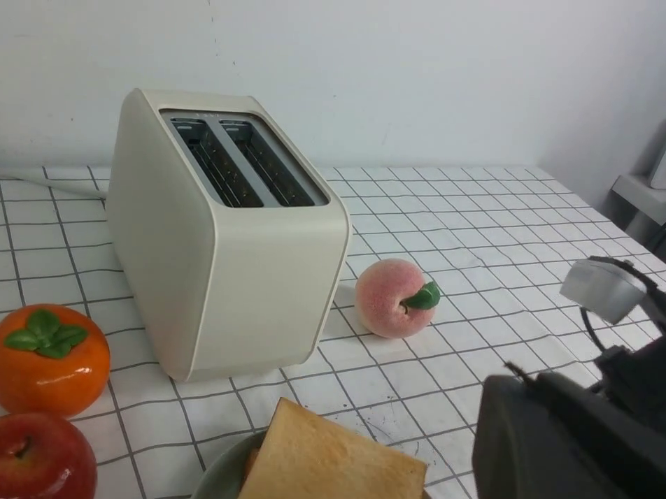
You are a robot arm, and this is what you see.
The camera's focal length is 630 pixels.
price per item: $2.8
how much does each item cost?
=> each item costs $2.8.
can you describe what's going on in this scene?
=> a cream two-slot toaster sits on a white surface with a dark grid of lines. around it are a few round fruit-like items, and a slice of bread rests on a dish at the front. part of a dark gripper shows at the right side.
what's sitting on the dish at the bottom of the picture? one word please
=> bread
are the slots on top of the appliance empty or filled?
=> the slots look empty.
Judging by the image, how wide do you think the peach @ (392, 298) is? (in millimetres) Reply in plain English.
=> I'd say 76mm.
